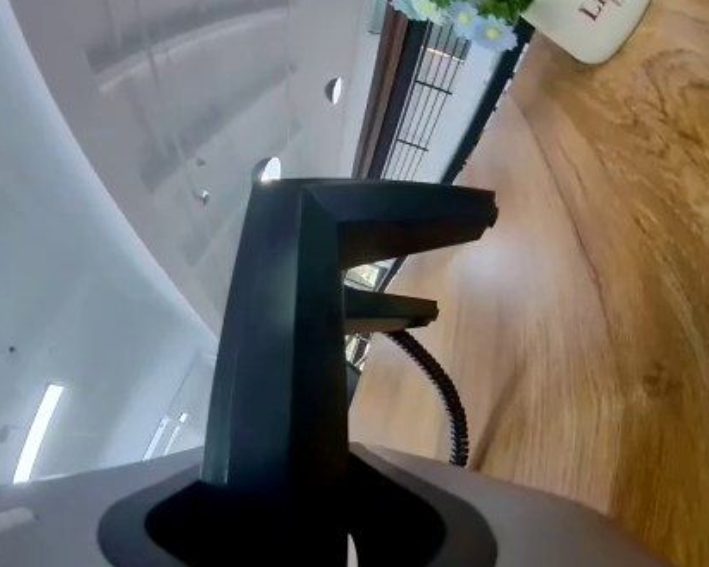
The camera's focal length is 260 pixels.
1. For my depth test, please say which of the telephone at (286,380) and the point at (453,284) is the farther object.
the point at (453,284)
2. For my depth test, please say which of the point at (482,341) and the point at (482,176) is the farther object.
the point at (482,176)
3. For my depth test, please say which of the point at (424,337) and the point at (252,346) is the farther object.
the point at (424,337)
